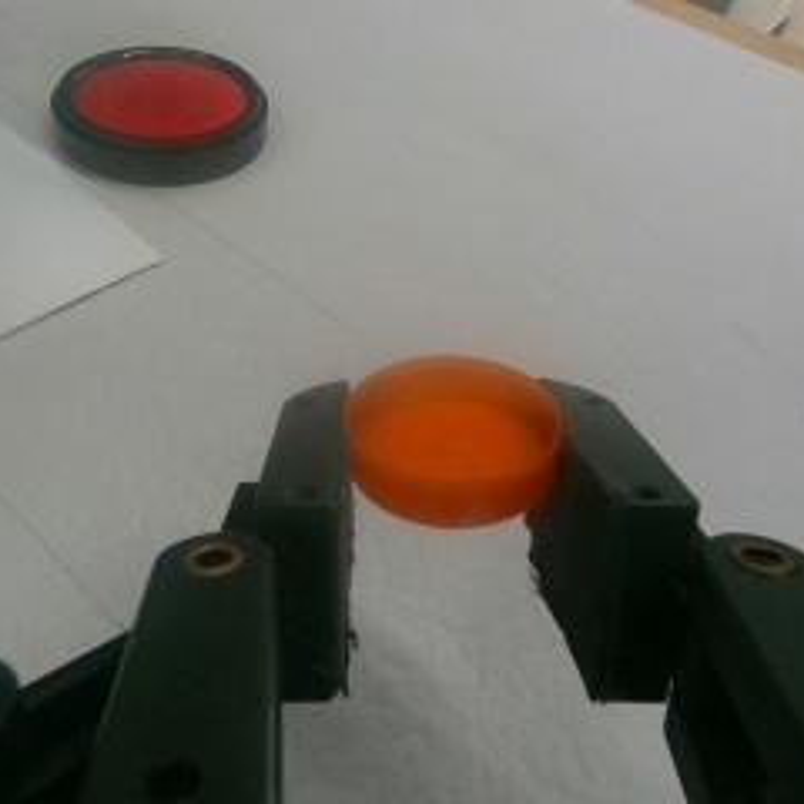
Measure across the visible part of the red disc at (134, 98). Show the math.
True size ~ 5.5 cm
Edges: (72, 98), (246, 98)
Size in pixels = 246 - 72 = 174 px
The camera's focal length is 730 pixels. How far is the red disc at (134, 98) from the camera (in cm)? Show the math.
Depth = focal length * true size / size in pixels = 730 * 5.5 / 174 = 23.1 cm
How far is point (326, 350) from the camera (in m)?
0.188
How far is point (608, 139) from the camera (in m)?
0.280
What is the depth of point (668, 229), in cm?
24.4
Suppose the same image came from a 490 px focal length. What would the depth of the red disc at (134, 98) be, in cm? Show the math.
Depth = focal length * true size / size in pixels = 490 * 5.5 / 174 = 15.5 cm
